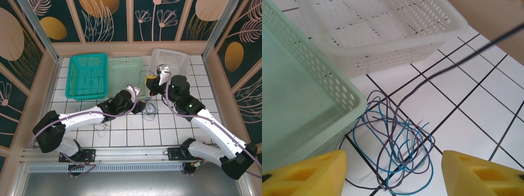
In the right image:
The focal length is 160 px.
- Where's the pale green basket @ (311, 81) relative to the claw, left or right? Reply in plain English.
- To reach the pale green basket @ (311, 81), the hand has to go left.
- Along the gripper's forward direction, how far do the fingertips have left to the pale green basket @ (311, 81)? (Unit: cm) Reply in plain English.
- The gripper's remaining advance to be level with the pale green basket @ (311, 81) is 18.8 centimeters.
